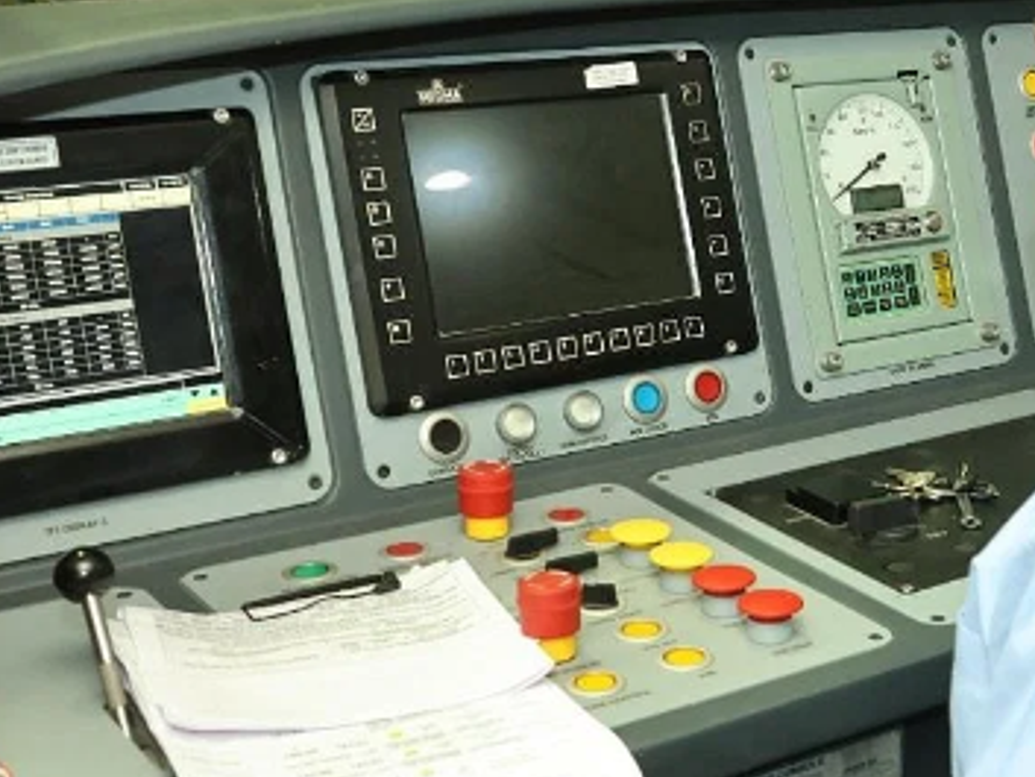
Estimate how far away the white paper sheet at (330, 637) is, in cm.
129.9
